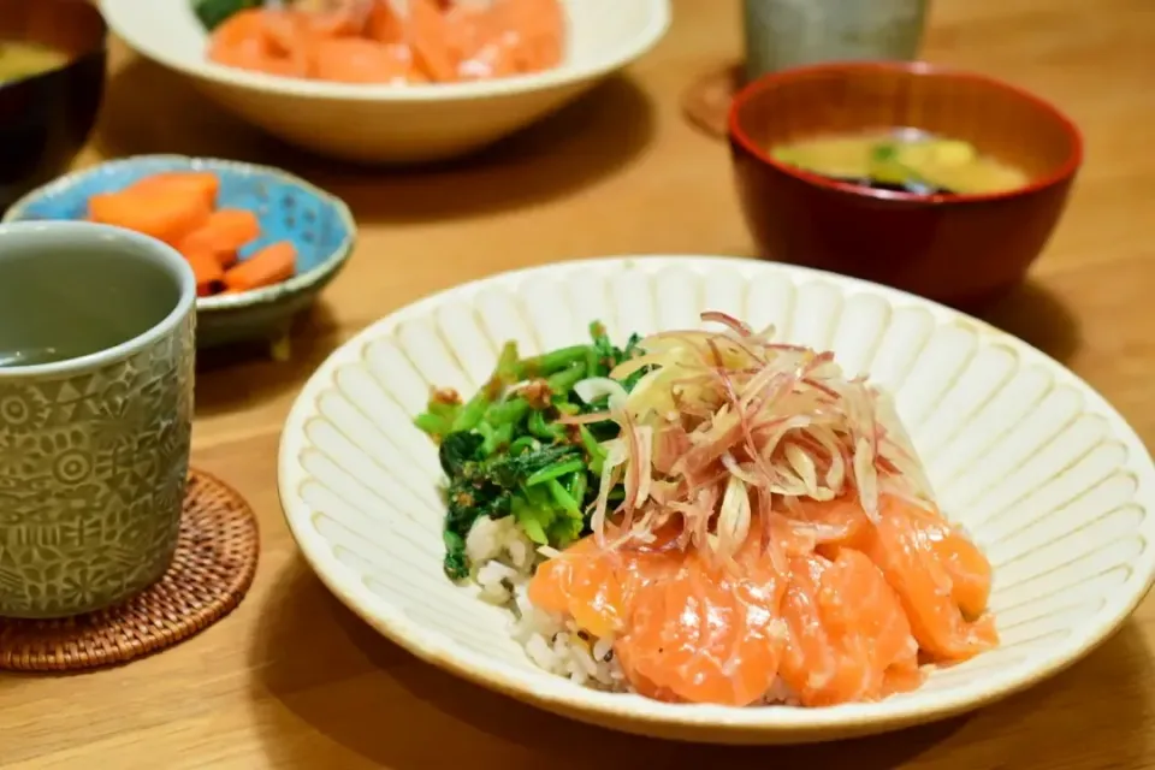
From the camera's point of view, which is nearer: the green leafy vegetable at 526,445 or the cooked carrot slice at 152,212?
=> The green leafy vegetable.
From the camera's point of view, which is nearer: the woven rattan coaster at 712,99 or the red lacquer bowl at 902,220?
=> The red lacquer bowl.
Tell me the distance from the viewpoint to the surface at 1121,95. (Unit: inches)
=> Around 32.2 inches.
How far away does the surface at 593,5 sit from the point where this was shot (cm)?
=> Around 80.2 centimeters.
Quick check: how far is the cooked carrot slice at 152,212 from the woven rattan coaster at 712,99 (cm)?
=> Around 29.3 centimeters.
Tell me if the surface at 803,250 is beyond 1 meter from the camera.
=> Nope.
